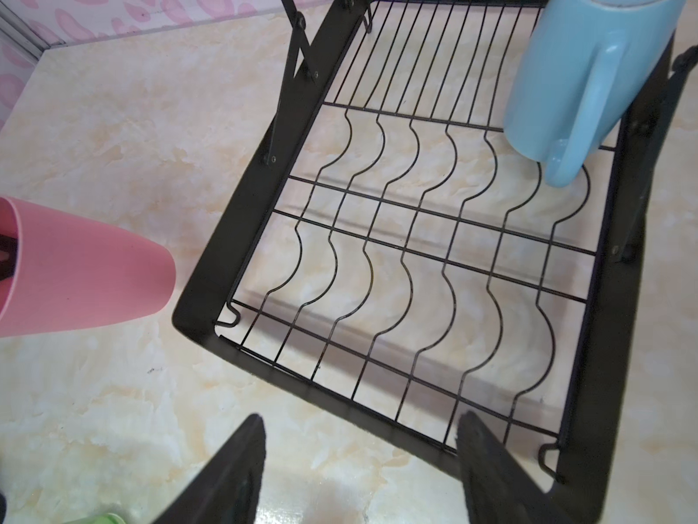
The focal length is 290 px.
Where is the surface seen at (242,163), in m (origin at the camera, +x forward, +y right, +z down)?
(0.356, -0.127, -0.110)

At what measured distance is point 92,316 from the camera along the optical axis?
0.744ft

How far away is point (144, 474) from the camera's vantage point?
271mm

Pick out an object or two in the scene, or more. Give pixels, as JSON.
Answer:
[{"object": "black wire rack", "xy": [245, 236]}]

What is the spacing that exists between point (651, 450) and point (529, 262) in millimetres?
138

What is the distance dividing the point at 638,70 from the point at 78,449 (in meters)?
0.53

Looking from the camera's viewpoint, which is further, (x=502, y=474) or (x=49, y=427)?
(x=49, y=427)

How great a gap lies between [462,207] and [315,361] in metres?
0.17

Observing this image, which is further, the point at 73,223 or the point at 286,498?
the point at 286,498

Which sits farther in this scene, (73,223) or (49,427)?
(49,427)

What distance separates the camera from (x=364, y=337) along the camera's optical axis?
24.2cm

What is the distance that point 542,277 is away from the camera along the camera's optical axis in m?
0.22

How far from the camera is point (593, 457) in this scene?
0.15 meters

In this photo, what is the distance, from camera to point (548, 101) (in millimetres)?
202

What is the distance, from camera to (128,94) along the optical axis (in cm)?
45.3

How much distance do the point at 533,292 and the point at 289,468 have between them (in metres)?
0.23

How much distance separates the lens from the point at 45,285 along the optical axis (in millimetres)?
190

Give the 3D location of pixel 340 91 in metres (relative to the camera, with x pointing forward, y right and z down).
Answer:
(0.326, -0.008, -0.175)
